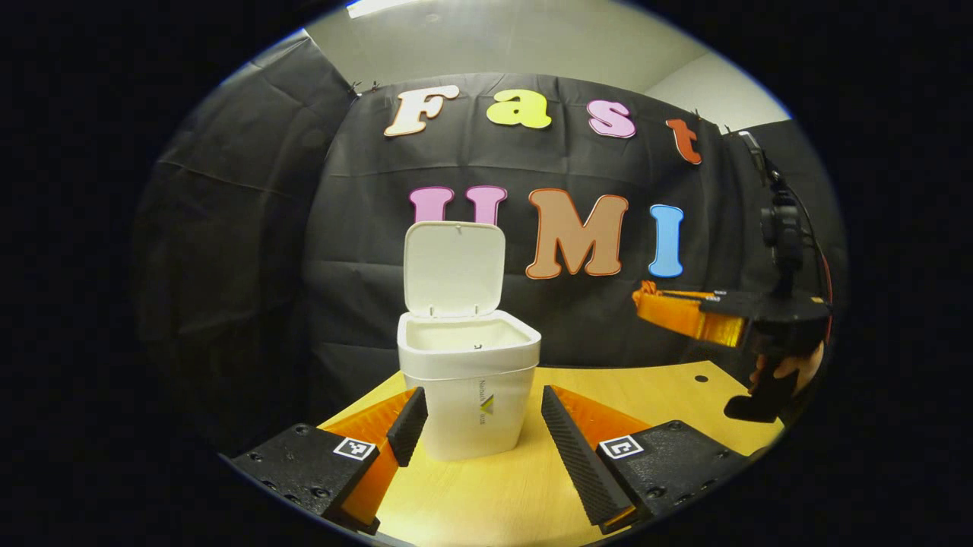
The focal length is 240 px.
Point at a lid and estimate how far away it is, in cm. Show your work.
Location: (454, 249)
Opposite edges: (404, 268), (503, 268)
Size in the image = 503 - 404 = 99 px
Real size ≈ 18.6 cm
Depth = focal length · real size / size in the image = 240 · 18.6 / 99 = 45.1 cm
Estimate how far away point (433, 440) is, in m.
0.28
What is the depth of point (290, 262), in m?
0.65
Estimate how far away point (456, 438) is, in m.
0.29
